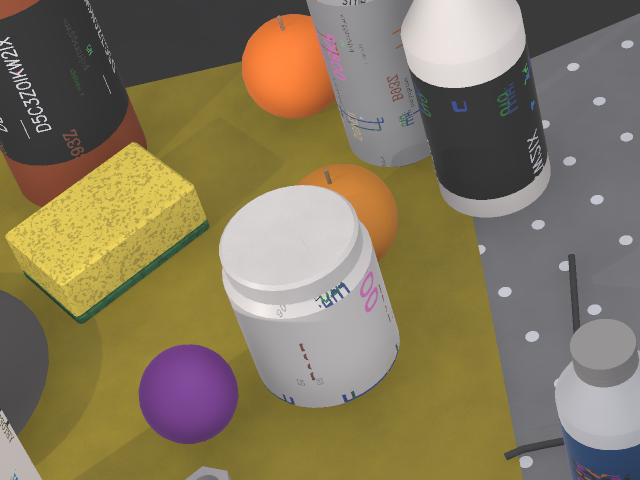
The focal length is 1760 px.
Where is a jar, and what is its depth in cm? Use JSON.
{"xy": [309, 296], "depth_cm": 89.5}
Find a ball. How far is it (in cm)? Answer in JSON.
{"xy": [188, 394], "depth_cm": 92.7}
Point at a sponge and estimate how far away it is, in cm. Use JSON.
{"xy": [108, 231], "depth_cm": 104.0}
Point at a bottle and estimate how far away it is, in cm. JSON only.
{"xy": [601, 402], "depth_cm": 80.7}
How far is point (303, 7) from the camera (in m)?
2.36
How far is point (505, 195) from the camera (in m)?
1.02
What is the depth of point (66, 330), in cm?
104.6
